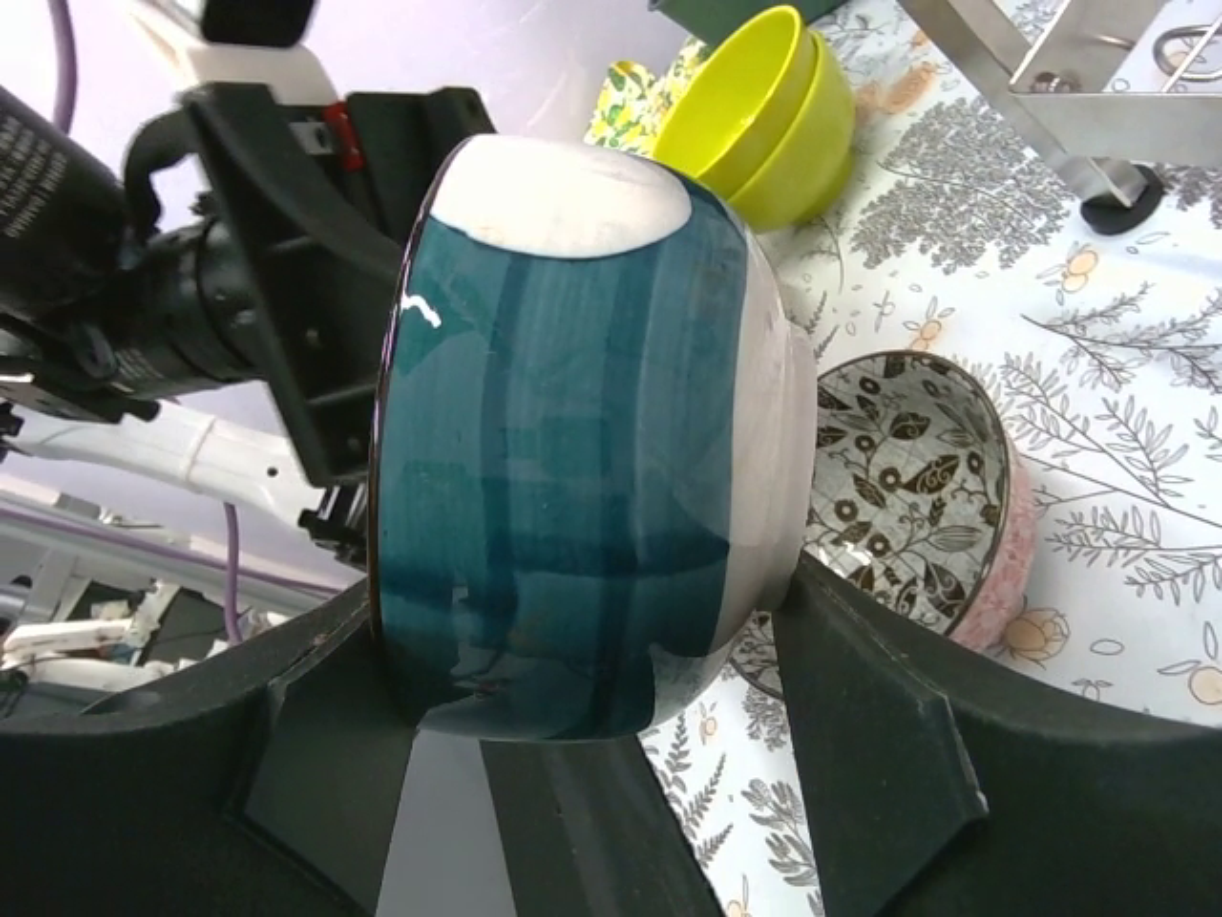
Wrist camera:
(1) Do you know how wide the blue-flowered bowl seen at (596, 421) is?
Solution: 6.5cm
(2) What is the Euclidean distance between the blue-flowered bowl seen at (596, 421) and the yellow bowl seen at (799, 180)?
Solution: 32.7cm
